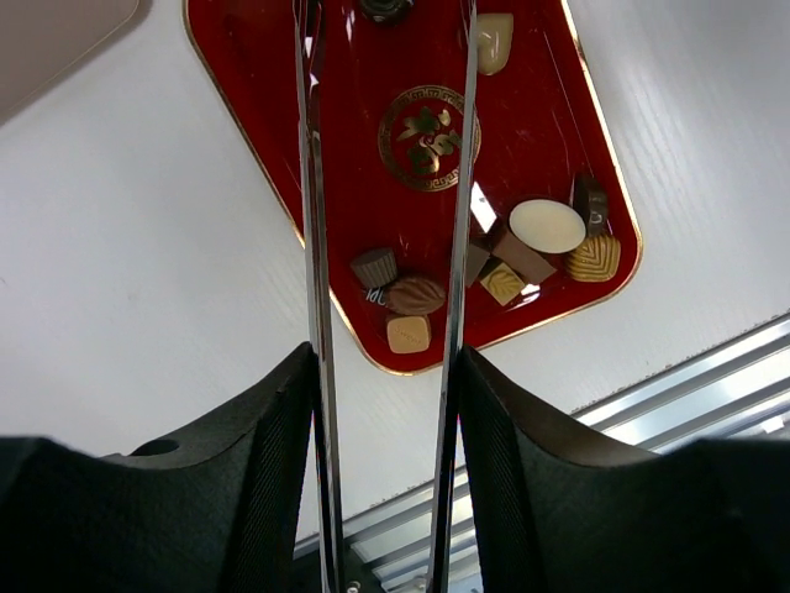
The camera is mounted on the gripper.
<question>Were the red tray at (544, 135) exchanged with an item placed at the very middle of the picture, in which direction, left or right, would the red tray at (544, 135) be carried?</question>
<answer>left</answer>
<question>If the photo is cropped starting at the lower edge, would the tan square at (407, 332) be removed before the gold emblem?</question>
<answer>yes</answer>
